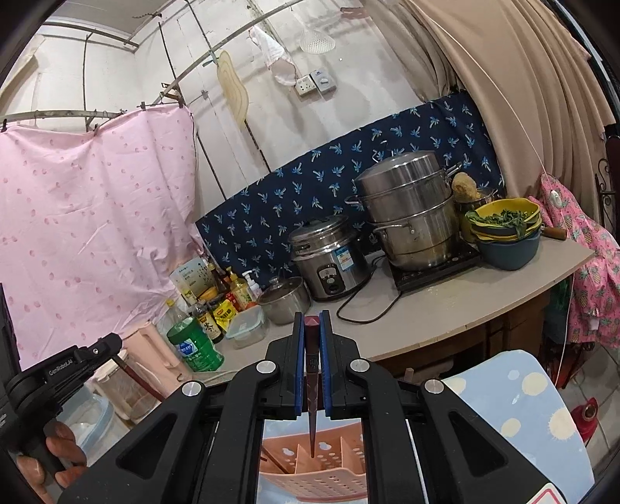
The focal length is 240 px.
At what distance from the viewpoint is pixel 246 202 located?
1.06 metres

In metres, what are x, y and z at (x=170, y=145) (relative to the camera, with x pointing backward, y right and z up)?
(-0.949, -0.704, 0.573)

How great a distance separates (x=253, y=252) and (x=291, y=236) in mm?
400

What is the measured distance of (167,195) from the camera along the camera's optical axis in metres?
0.93

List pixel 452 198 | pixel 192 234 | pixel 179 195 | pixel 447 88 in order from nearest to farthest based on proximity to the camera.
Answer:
pixel 452 198, pixel 447 88, pixel 179 195, pixel 192 234

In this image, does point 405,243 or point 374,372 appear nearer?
point 374,372

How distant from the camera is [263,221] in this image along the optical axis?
1.09 meters

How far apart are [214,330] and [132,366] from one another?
43.9 centimetres

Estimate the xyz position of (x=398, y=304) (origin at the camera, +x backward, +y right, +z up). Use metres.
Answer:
(-0.644, 0.248, -0.126)

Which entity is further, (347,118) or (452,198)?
(347,118)

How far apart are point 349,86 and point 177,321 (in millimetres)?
1304

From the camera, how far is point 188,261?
3.528ft

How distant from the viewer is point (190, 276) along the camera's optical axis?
40.90 inches

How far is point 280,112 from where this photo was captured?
0.99 meters

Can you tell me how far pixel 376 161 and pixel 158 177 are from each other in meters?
0.96

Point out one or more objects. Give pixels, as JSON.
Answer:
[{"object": "blue dotted tablecloth", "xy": [519, 411]}]

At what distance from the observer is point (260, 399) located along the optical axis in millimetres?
65

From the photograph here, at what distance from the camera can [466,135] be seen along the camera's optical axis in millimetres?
707
